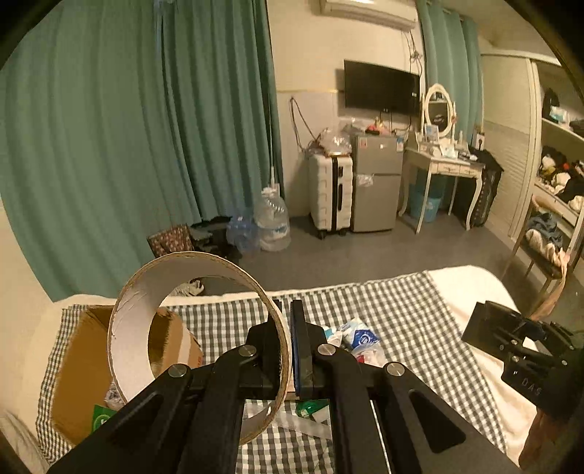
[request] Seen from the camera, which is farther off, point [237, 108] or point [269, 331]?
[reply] The farther one is point [237, 108].
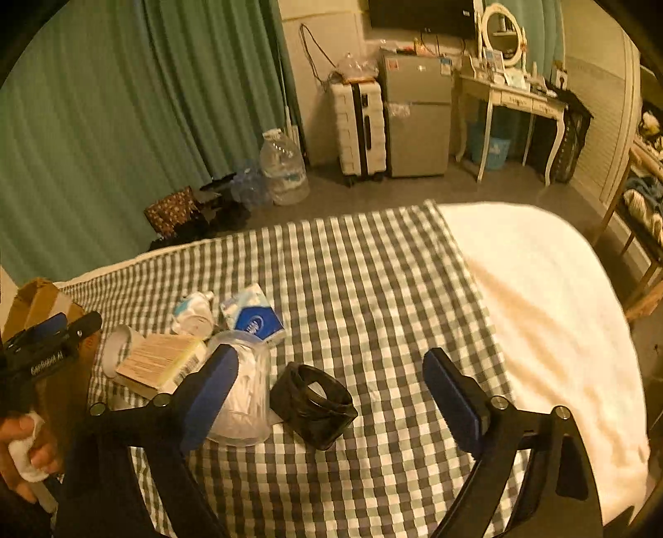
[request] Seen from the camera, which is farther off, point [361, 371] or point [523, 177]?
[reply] The farther one is point [523, 177].
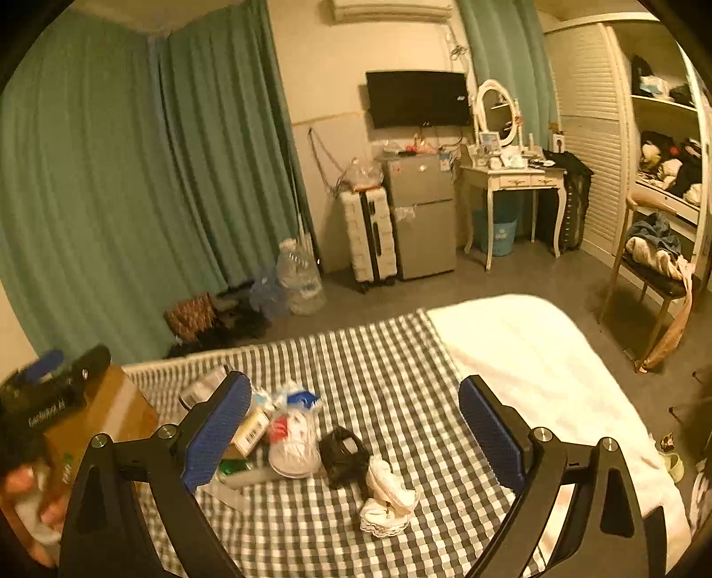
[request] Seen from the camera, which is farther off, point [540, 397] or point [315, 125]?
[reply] The farther one is point [315, 125].
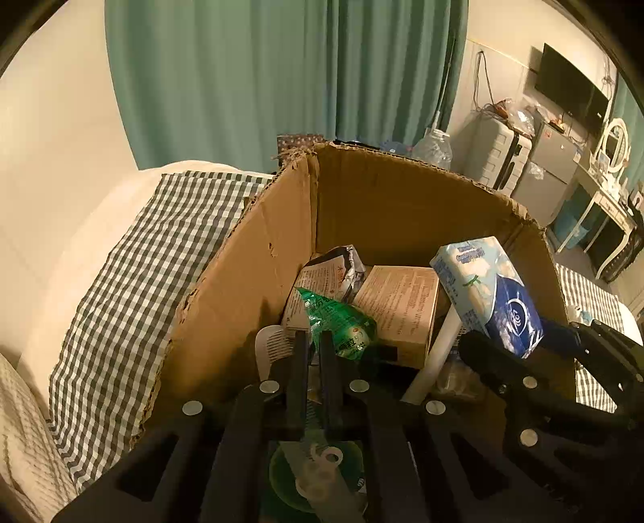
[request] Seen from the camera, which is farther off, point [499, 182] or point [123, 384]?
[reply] The farther one is point [499, 182].
